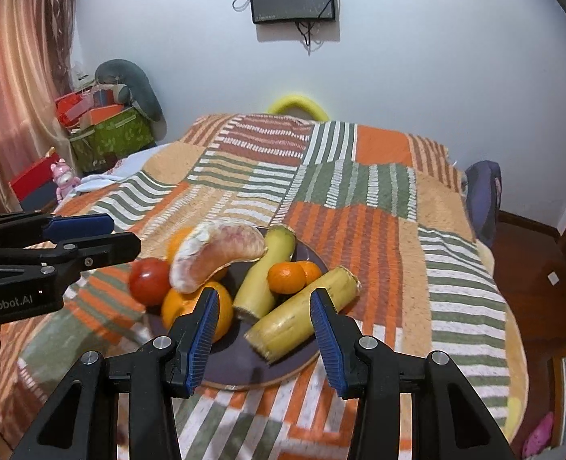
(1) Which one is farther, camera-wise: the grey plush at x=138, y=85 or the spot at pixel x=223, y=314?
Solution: The grey plush at x=138, y=85
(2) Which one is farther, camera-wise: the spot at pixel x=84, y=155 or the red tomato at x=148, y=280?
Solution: The spot at pixel x=84, y=155
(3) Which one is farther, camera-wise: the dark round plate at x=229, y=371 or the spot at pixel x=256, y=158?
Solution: The spot at pixel x=256, y=158
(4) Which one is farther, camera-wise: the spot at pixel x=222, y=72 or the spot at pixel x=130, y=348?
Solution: The spot at pixel x=222, y=72
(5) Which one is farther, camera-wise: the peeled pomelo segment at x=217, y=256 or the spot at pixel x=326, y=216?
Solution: The spot at pixel x=326, y=216
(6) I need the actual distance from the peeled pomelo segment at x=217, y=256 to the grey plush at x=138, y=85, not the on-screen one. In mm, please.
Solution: ~1550 millimetres
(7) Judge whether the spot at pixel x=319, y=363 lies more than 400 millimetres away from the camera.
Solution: No
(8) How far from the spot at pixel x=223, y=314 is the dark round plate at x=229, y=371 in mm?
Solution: ~52 millimetres
